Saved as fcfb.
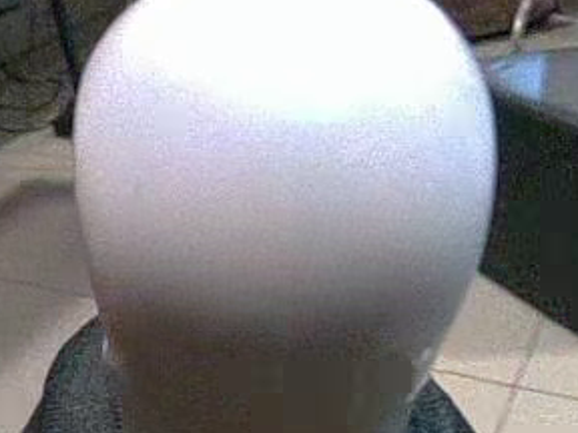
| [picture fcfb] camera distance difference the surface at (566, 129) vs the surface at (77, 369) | 38.7in |
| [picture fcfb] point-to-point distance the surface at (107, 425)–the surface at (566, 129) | 41.4in |
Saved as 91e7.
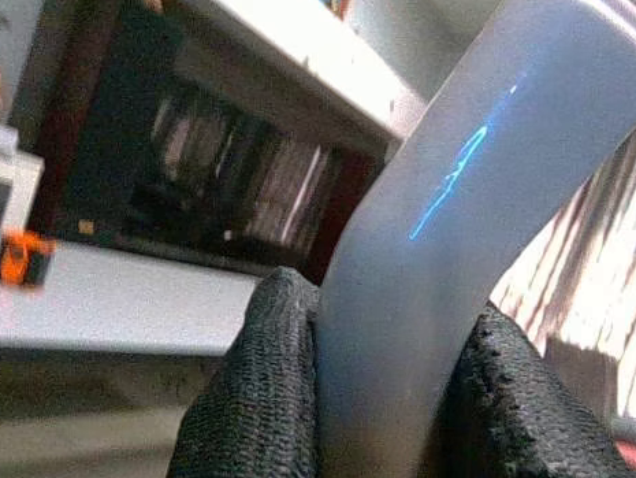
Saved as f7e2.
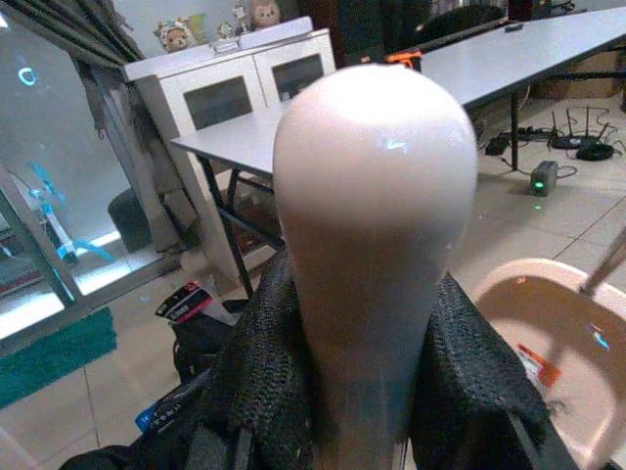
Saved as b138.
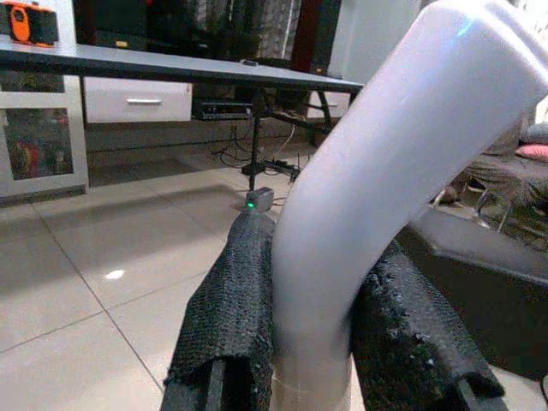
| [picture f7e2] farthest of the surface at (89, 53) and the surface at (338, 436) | the surface at (89, 53) |
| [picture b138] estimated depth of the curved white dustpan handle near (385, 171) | 2.4in |
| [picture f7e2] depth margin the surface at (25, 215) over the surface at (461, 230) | 53.6in |
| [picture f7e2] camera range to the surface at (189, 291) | 36.3in |
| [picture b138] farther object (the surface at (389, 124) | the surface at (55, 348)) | the surface at (55, 348) |
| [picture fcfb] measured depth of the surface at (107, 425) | 2.5in |
